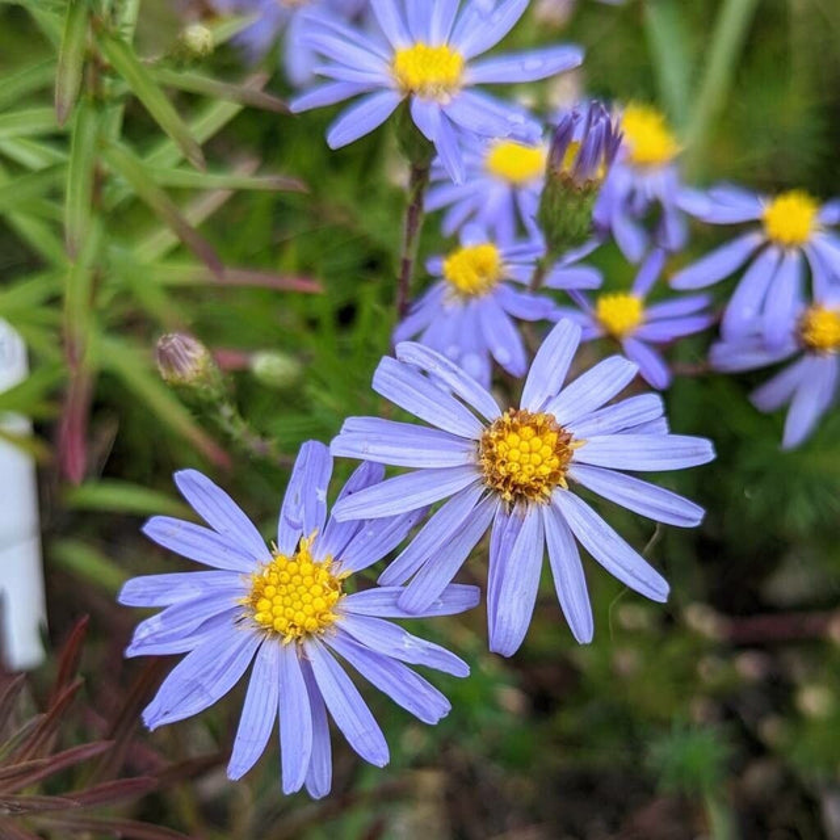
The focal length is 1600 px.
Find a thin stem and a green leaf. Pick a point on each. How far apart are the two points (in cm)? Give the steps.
Thin stem: at (411, 234), depth ~ 16.7 cm
Green leaf: at (82, 175), depth ~ 16.2 cm
Gap across the image ~ 3.4 cm
Depth gap = 16.7 - 16.2 = 0.5 cm
Distance = sqrt(gap across the image**2 + depth gap**2) = sqrt(3.4**2 + 0.5**2) = 3.4 cm
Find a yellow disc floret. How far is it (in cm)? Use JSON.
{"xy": [294, 595], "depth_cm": 14.8}
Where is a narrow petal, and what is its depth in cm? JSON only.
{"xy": [517, 587], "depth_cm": 14.5}
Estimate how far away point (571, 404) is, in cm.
15.3
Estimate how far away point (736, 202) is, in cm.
20.0
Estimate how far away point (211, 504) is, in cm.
14.8
